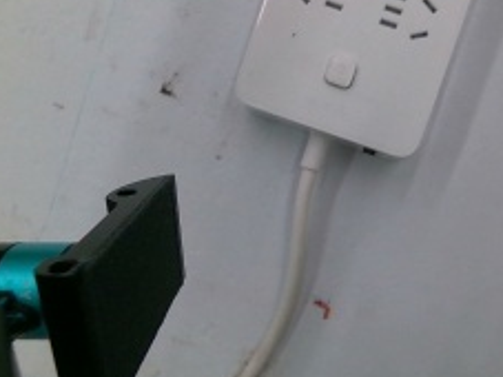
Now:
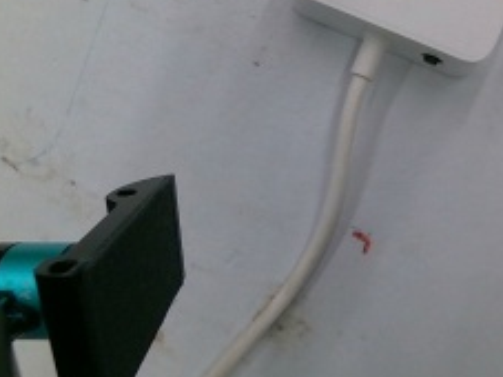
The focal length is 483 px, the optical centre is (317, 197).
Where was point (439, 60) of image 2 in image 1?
[376, 152]
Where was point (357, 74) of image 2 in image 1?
[306, 167]
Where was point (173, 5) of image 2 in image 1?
[141, 109]
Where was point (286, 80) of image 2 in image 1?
[246, 171]
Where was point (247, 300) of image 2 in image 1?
[224, 367]
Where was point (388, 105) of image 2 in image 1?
[337, 187]
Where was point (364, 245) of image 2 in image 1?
[324, 311]
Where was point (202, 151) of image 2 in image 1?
hidden
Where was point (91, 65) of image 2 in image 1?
[70, 165]
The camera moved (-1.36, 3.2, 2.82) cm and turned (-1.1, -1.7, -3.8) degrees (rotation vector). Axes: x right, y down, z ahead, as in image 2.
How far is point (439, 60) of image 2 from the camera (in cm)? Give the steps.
In image 1: (376, 152)
Lens distortion: small
Without the rotation = (376, 152) rotated by (1.1, 1.7, 3.8) degrees = (394, 147)
Disparity in y = 147 − 60 = 87 px
Pixels from centre = 147 − 197 = -50 px
Depth = (focal length × move down − pixels from centre × move ahead) / disparity = (483 × 3.2 − (-50) × 2.82) / 87 = (1545.6 − (-141)) / 87 = 1686.6 / 87 = 19.4 cm
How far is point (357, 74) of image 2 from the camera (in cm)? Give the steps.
In image 1: (306, 167)
Lens distortion: small
Without the rotation = (306, 167) rotated by (1.1, 1.7, 3.8) degrees = (323, 158)
Disparity in y = 158 − 74 = 84 px
Pixels from centre = 158 − 197 = -39 px
Depth = (focal length × move down − pixels from centre × move ahead) / disparity = (483 × 3.2 − (-39) × 2.82) / 84 = (1545.6 − (-109.98)) / 84 = 1655.58 / 84 = 19.7 cm
